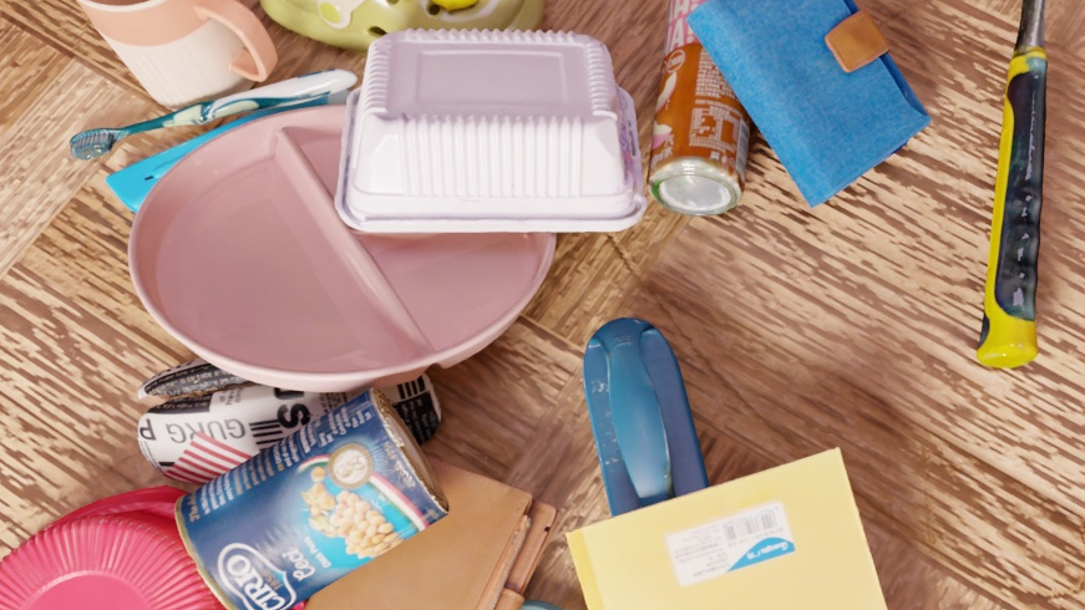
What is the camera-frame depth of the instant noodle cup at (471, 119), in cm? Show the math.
Edge pixels: (343, 133), (638, 133)
True size across the line of sight ≈ 16.8 cm
Apparent size = 638 − 343 = 295 px
Focal length ≈ 1140 px
Depth = focal length × true size ÷ apparent size = 1140 × 16.8 ÷ 295 = 64.9 cm
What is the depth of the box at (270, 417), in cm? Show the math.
Edge pixels: (138, 420), (441, 420)
True size across the line of sight ≈ 16.9 cm
Apparent size = 441 − 138 = 303 px
Depth = focal length × true size ÷ apparent size = 1140 × 16.9 ÷ 303 = 63.6 cm
